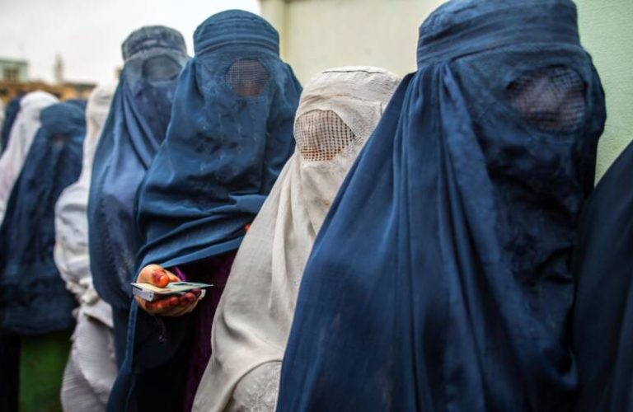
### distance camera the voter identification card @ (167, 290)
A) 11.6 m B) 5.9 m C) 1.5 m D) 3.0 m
C

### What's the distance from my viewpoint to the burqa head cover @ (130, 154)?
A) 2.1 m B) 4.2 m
A

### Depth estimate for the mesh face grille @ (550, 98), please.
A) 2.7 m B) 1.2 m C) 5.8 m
B

